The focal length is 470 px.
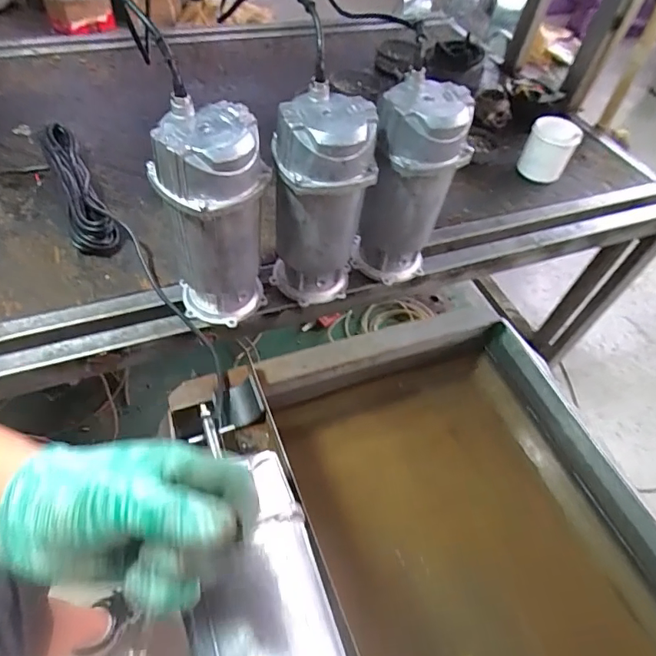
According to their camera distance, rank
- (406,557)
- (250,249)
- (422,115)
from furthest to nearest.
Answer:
(406,557) > (250,249) > (422,115)

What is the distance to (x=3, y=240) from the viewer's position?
83.5 cm

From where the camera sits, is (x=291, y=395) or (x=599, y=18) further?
(x=599, y=18)

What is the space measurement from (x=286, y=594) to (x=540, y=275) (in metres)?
1.952

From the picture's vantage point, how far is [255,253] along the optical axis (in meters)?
0.684

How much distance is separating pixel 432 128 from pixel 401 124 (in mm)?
46

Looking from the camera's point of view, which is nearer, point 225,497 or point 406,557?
point 225,497

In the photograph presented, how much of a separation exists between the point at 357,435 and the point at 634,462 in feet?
4.147

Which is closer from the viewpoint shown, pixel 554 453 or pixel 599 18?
pixel 554 453

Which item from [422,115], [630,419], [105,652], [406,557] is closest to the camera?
[422,115]

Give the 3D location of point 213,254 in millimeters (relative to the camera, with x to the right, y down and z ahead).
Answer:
(-151, -97, 617)

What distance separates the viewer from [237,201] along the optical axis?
560 millimetres

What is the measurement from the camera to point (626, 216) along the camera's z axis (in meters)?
1.019

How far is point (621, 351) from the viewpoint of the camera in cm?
187.7

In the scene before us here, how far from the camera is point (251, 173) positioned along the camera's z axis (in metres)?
0.566

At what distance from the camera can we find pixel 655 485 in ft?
5.063

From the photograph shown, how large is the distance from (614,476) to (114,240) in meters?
0.869

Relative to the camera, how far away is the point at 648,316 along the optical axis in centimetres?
201.4

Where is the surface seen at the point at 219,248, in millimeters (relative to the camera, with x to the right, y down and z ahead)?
(-140, -102, 605)

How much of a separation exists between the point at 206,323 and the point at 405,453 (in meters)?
0.398

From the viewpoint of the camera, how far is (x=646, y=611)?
0.671 metres

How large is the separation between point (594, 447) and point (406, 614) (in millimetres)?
376

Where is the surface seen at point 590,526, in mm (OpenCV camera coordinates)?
(394, 298, 725)
